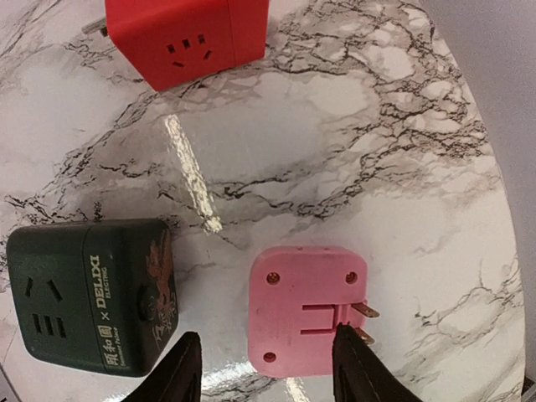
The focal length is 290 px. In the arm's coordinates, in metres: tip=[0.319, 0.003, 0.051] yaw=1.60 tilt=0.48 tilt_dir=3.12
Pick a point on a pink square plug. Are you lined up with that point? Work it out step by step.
Pink square plug: pixel (306, 289)
Spot straight below the gripper: (261, 316)
Gap right in the picture ≈ 0.020 m
Gap up in the picture ≈ 0.012 m
Picture right, in the arm's axes = (cos(yaw), sin(yaw)) = (cos(1.60), sin(1.60)) = (-0.029, 1.000)
Picture up, in the arm's axes = (-sin(yaw), cos(yaw)) = (-1.000, -0.029)
Move = gap right × picture right + gap up × picture up = 0.020 × (-0.029, 1.000) + 0.012 × (-1.000, -0.029) = (-0.013, 0.020) m
Target = tip + move = (0.319, 0.003) + (-0.013, 0.020) = (0.306, 0.023) m
Length of the move = √((-0.013)² + 0.020²) = 0.024 m
Lined up (within 0.02 m)? 0.024 ≥ 0.02, so no
